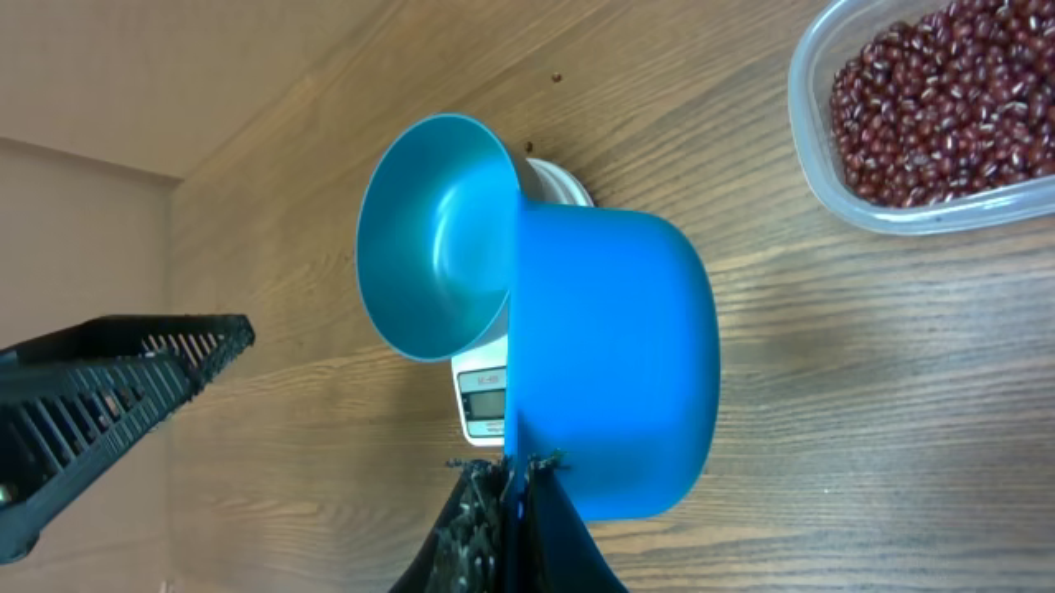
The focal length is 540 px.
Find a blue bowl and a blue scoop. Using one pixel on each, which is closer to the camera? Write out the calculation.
Blue bowl: at (452, 183), depth ~ 42.1 cm
Blue scoop: at (614, 318), depth ~ 10.4 cm
Compare the depths: 10.4 < 42.1
Answer: blue scoop
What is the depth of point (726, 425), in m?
0.332
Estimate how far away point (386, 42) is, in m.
0.579
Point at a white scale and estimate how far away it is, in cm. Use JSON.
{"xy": [478, 364], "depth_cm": 43.5}
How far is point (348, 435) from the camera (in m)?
0.576
